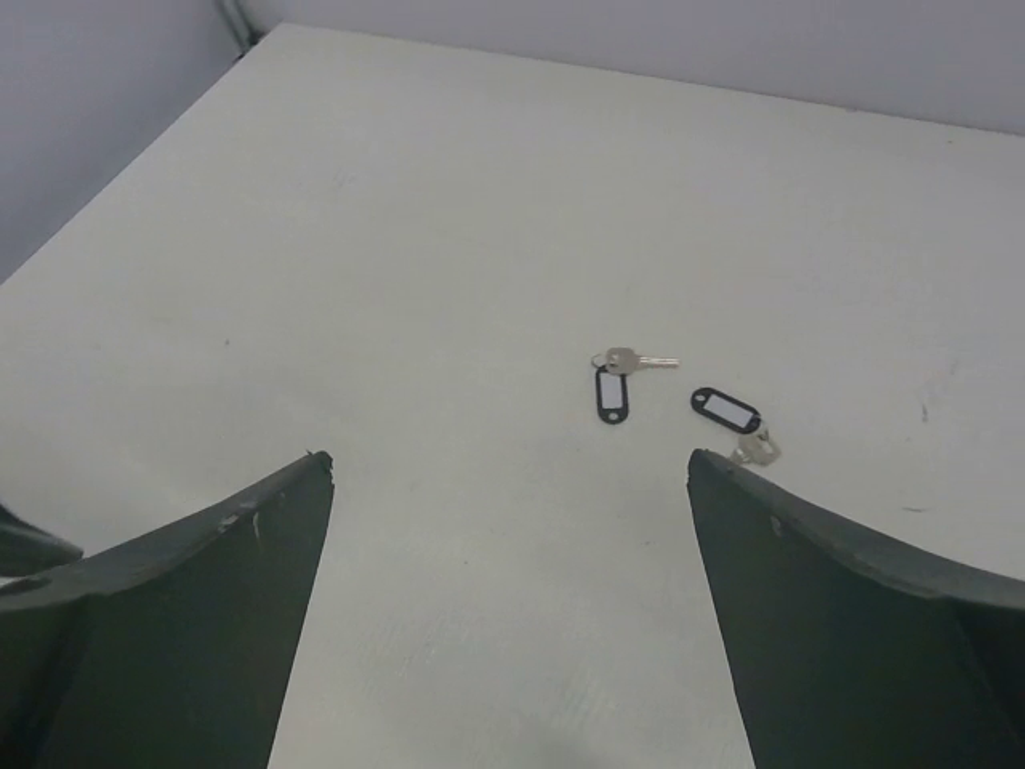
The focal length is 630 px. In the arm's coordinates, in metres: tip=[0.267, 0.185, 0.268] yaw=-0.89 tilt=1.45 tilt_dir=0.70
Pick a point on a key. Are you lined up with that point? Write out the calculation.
Key: pixel (625, 361)
Going straight down, the gripper lands at: (585, 654)
Gap right in the picture ≈ 0.040 m
Gap up in the picture ≈ 0.198 m
Picture right, in the arm's axes = (cos(yaw), sin(yaw)) = (cos(-0.89), sin(-0.89)) = (0.629, -0.777)
Picture up, in the arm's axes = (-sin(yaw), cos(yaw)) = (0.777, 0.629)
Move = gap right × picture right + gap up × picture up = 0.040 × (0.629, -0.777) + 0.198 × (0.777, 0.629) = (0.179, 0.093) m
New position = tip + move = (0.267, 0.185) + (0.179, 0.093) = (0.446, 0.278) m
Length of the move = √(0.179² + 0.093²) = 0.202 m
Lined up (within 0.02 m)? 0.202 ≥ 0.02, so no
